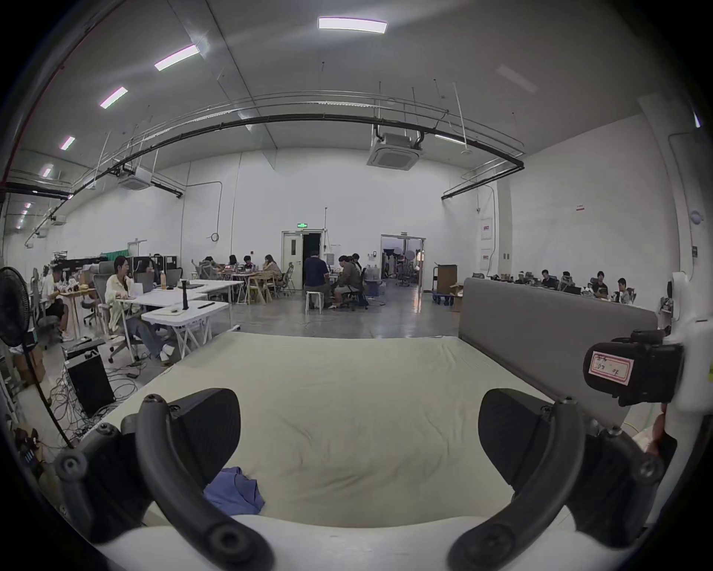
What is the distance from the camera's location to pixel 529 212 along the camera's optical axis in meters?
5.461

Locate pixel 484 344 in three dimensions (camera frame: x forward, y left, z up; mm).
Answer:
(1277, -893, -411)

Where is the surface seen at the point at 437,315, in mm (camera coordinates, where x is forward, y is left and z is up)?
(4450, -1786, -649)

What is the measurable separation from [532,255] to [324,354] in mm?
7615

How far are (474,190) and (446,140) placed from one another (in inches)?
115.31

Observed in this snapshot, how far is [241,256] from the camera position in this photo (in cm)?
681.2

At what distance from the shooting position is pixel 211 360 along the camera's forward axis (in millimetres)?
1023

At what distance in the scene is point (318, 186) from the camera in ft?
22.454

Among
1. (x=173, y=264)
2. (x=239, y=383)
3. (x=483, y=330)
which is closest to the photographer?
(x=239, y=383)

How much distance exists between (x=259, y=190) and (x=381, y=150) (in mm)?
5077

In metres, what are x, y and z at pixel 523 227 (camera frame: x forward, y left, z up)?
(5.848, -5.956, 2.090)

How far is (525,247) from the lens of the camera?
19.129 feet

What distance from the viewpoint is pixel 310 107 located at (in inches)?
159.48

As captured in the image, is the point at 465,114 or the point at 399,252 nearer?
the point at 465,114

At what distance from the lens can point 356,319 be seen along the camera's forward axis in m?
4.025

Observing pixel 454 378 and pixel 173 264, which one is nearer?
pixel 454 378

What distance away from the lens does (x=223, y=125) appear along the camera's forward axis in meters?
2.678

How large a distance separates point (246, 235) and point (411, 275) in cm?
629.7

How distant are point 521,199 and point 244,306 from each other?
30.891 feet

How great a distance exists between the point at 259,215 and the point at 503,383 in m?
7.816

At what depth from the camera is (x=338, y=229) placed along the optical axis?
7.103 m

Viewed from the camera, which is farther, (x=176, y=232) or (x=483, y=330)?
(x=176, y=232)

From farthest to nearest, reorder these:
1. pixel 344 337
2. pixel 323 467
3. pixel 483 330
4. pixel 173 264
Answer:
pixel 173 264
pixel 344 337
pixel 483 330
pixel 323 467
